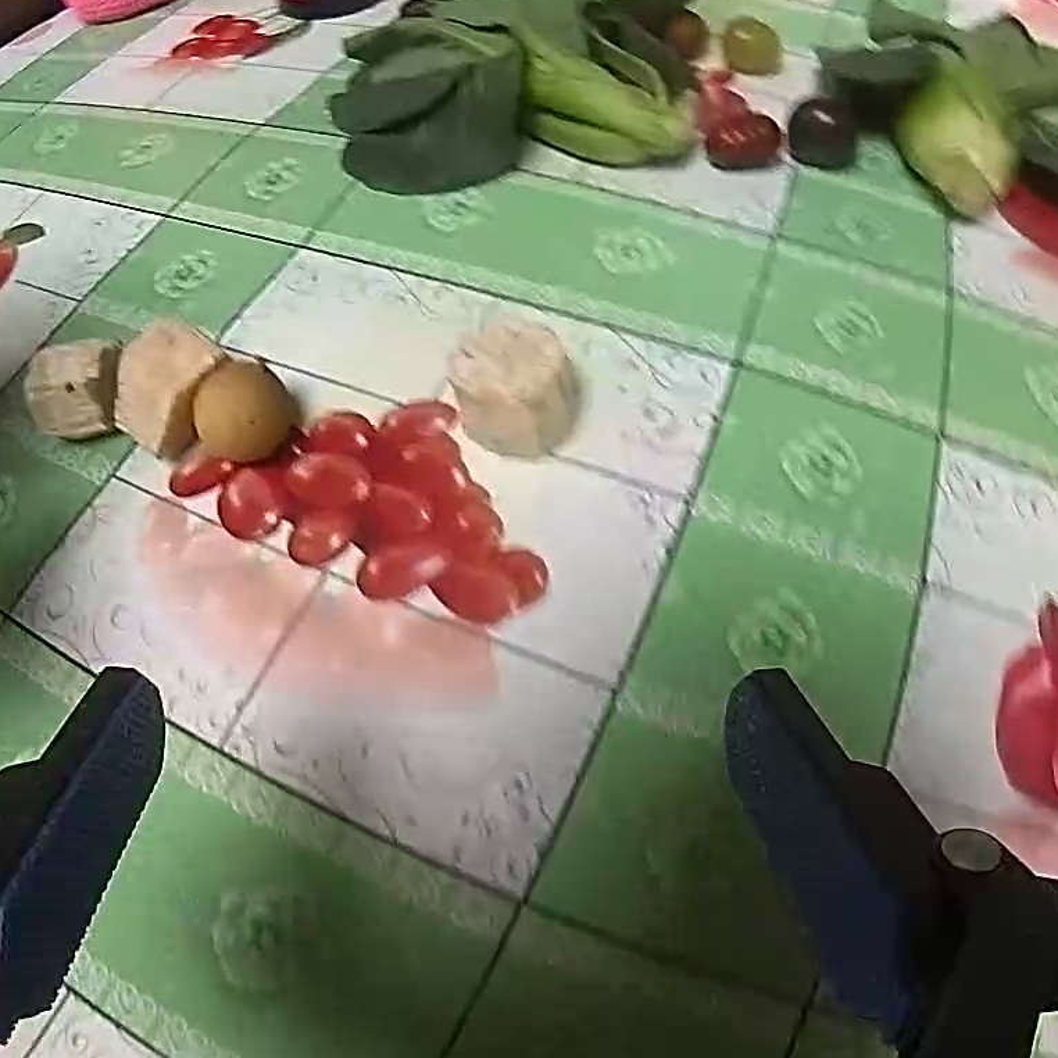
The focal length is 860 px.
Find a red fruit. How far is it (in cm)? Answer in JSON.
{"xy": [393, 568], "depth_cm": 18.6}
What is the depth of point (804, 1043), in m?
0.12
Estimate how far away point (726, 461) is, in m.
0.20
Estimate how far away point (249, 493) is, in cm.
20.2
